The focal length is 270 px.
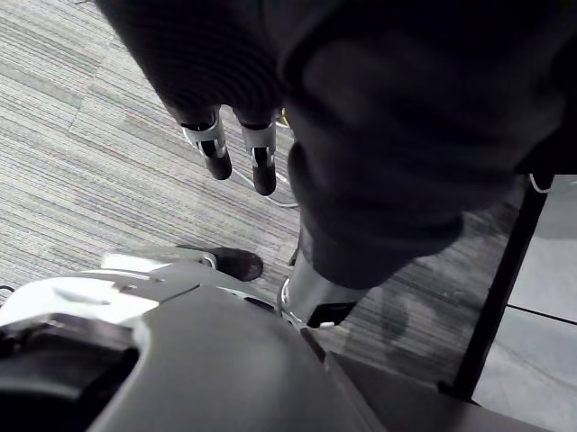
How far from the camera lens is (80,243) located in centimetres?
55.6

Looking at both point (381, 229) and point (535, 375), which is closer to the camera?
point (381, 229)

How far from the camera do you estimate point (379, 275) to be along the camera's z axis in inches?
3.92

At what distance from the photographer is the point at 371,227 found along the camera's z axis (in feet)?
0.250

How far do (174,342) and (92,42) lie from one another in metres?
0.701

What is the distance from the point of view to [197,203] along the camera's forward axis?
1.927 feet

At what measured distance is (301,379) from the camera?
0.114 m

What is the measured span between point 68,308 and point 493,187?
16.5cm

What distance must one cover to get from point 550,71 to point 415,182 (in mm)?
27

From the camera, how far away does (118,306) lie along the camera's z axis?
0.411 ft

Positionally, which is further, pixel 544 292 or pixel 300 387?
pixel 544 292

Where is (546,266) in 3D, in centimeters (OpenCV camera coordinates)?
(56.2, 9.5, 61.8)

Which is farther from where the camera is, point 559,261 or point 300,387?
point 559,261

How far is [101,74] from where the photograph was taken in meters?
0.547

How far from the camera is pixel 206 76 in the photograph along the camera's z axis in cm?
8.7

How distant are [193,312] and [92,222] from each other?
57.1cm

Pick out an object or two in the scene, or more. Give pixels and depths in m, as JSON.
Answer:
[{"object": "grey plank floor", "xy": [80, 136], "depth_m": 0.547}]

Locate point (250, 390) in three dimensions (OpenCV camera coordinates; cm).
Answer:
(-1.6, 5.6, 9.4)
